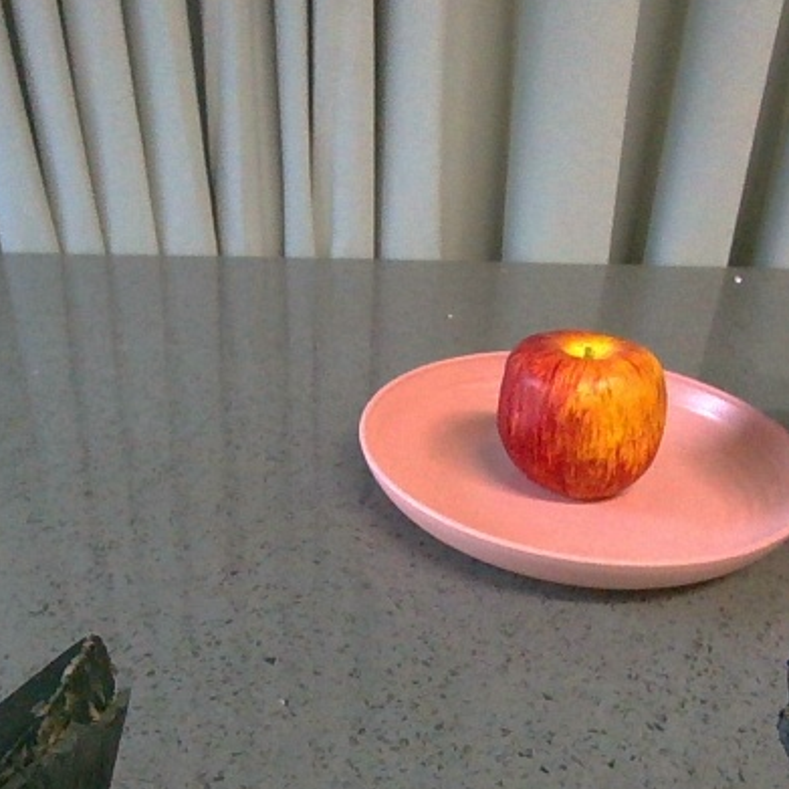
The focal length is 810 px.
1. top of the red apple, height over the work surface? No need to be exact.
0.07 m
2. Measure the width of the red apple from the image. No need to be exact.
0.07 m
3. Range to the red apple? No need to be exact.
0.32 m
